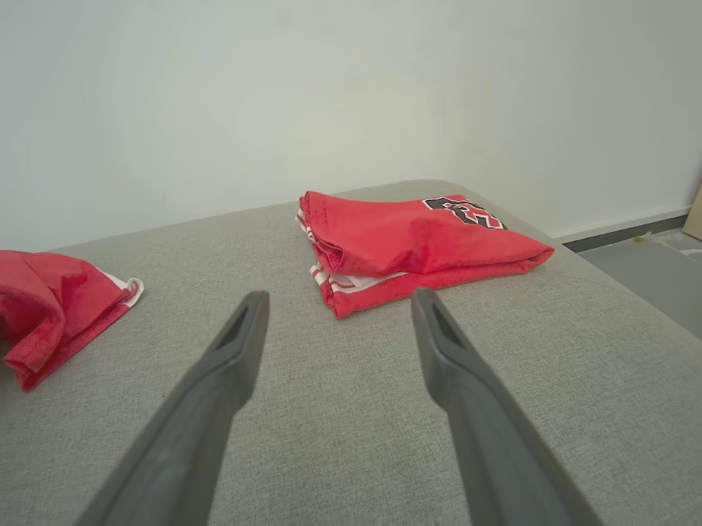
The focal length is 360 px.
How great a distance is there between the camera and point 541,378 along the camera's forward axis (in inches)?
9.21

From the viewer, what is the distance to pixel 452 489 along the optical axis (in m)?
0.18

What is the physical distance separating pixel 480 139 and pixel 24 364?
76.8 cm

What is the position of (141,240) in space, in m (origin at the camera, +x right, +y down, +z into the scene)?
(-0.262, -0.028, 0.452)

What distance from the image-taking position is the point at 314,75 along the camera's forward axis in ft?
2.04

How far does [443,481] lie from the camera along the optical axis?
0.18 m

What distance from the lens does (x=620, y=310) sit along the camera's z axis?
286 millimetres

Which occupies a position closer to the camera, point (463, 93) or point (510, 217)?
point (510, 217)

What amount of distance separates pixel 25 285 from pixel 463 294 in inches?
13.58

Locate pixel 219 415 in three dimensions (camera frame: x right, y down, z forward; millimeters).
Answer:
(-28, 32, 73)

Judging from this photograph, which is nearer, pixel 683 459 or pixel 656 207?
pixel 683 459

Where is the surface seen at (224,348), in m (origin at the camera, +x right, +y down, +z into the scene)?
(-0.031, 0.021, 0.086)

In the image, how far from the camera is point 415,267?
311 mm

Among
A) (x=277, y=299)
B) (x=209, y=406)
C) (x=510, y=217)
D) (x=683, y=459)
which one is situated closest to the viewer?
(x=209, y=406)

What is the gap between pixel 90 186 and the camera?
2.014 ft

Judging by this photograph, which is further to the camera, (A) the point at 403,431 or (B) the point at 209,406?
(A) the point at 403,431

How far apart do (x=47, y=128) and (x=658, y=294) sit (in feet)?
3.97

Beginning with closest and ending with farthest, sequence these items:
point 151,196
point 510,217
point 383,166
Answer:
1. point 510,217
2. point 151,196
3. point 383,166

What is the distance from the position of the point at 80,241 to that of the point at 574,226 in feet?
3.56

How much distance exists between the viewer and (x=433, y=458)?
0.19 metres

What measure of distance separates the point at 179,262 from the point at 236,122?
34.0 centimetres

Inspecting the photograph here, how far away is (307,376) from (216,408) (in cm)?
17.8

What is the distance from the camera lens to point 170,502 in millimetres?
53
